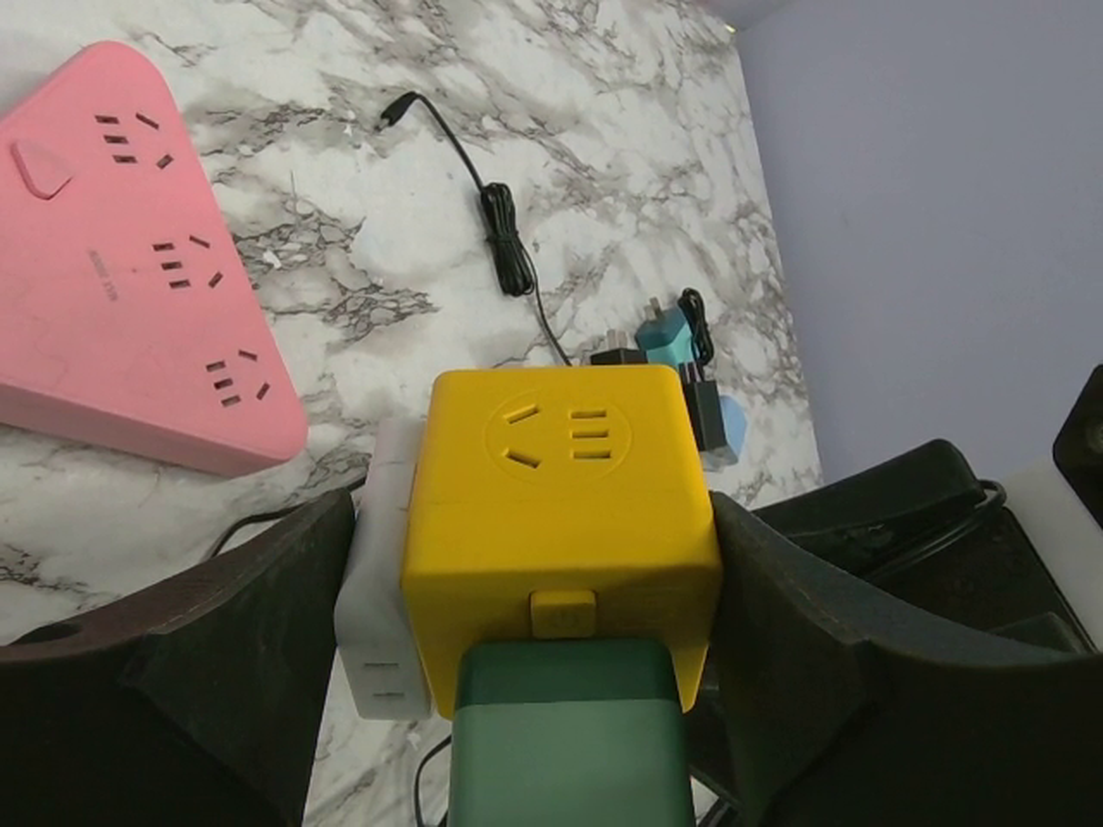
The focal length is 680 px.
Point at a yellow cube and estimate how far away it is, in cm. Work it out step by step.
Location: (560, 509)
Edge pixels: (408, 544), (714, 535)
Apparent size = √((714 - 408)² + (544 - 535)²) = 306 px
True size ≈ 5.6 cm
Depth = focal length × true size / apparent size = 680 × 5.6 / 306 = 12.4 cm
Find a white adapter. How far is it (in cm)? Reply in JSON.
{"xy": [376, 645], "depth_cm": 13.1}
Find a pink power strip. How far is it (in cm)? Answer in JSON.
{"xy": [140, 345], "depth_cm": 20.7}
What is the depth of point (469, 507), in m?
0.127
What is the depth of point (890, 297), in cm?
75.0
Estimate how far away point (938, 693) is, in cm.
5.5
